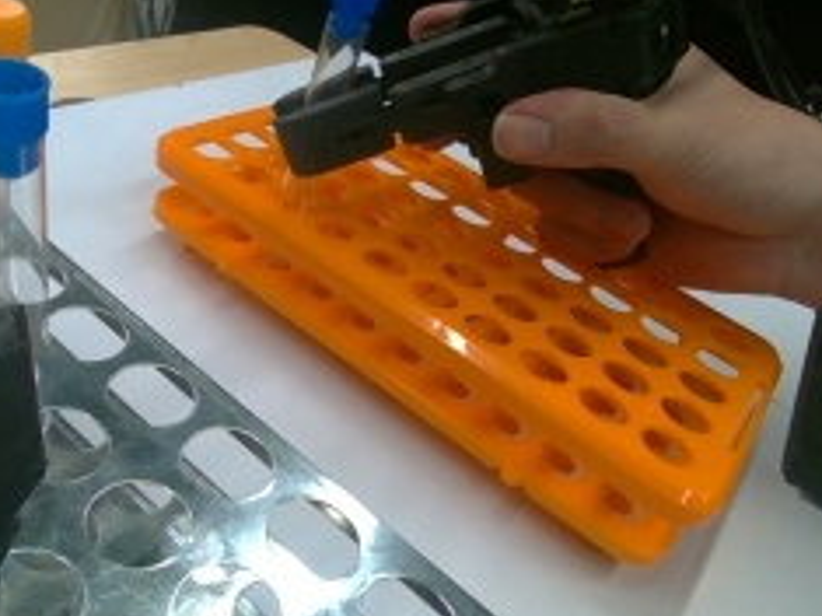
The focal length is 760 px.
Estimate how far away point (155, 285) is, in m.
0.310
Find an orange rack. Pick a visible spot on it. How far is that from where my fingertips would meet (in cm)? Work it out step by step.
Where the fingertips would meet: at (399, 331), depth ~ 11.2 cm
Orange rack: at (592, 379), depth ~ 25.3 cm
Forward = object depth - fingertip depth = 25.3 - 11.2 = 14.1 cm
Right of the fingertips ~ 7.7 cm
Down from the fingertips ~ 1.8 cm
Total distance = sqrt(forward**2 + right**2 + down**2) = sqrt(14.1**2 + 7.7**2 + 1.8**2) = 16.2 cm
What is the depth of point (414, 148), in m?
0.361
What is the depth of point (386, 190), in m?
0.319
